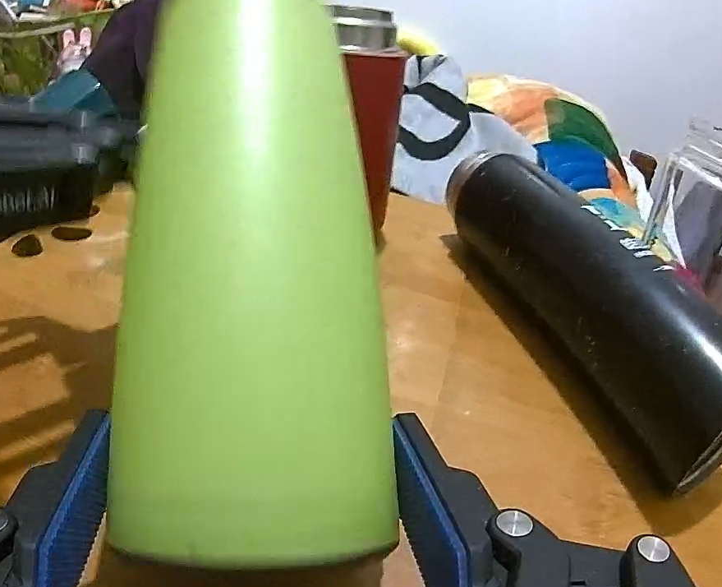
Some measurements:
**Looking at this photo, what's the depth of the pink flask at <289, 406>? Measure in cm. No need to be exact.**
Pink flask not visible.

**For this image, determine the depth of the surface at <638, 164>. Measure in cm. No need to be exact.**
112cm.

**How far does the surface at <12, 69> lie from the point of view of this shot? Measure in cm. No need to be exact.**
146cm.

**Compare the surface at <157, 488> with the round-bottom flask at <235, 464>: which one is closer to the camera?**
Not in this picture.

**Locate the black flask and estimate the distance from the camera (cm).**
<612, 318>, 20cm

